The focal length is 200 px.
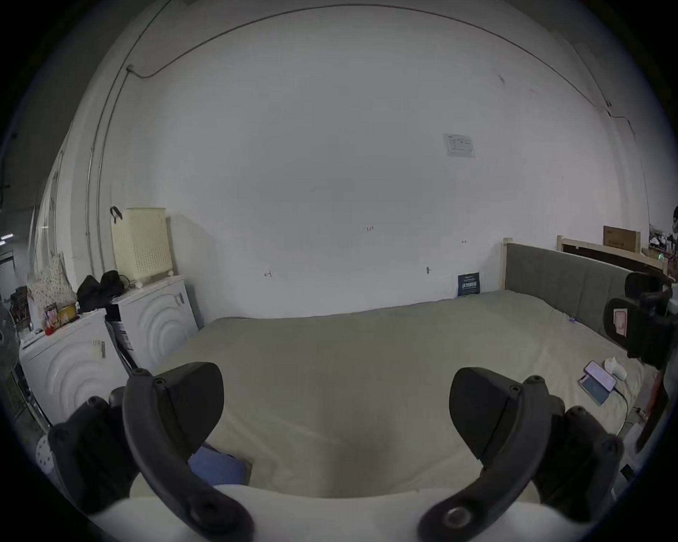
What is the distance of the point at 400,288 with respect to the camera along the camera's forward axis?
3.866ft

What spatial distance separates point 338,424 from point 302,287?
0.857 meters

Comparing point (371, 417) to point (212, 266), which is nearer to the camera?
point (371, 417)

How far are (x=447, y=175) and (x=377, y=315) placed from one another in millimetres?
945

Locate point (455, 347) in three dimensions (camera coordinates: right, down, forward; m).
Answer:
(0.443, 0.290, 0.655)

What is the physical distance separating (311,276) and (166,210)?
1.242 m

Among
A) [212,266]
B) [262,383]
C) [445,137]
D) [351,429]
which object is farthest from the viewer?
[212,266]

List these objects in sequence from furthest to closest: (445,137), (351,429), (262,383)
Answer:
(445,137)
(262,383)
(351,429)

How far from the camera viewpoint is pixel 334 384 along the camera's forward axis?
57.4 centimetres

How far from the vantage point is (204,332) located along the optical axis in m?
0.990

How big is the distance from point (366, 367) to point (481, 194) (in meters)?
1.240

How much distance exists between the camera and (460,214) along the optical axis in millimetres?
1081

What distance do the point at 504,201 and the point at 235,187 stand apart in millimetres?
1785

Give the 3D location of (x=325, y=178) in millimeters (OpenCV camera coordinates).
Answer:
(-74, -527, 1075)

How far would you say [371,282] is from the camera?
3.861 ft

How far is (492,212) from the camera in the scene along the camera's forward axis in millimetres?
1062

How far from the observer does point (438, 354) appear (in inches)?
25.11

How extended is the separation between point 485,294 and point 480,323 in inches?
16.80

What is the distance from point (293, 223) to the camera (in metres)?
1.130

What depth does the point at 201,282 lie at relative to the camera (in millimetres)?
1218

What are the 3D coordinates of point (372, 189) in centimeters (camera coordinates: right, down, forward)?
(18.9, -46.2, 107.8)

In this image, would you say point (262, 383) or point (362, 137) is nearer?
point (262, 383)
